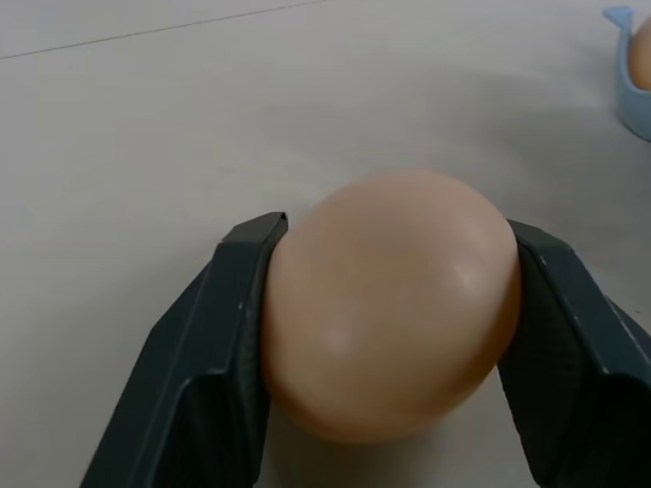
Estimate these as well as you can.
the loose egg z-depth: 3 inches
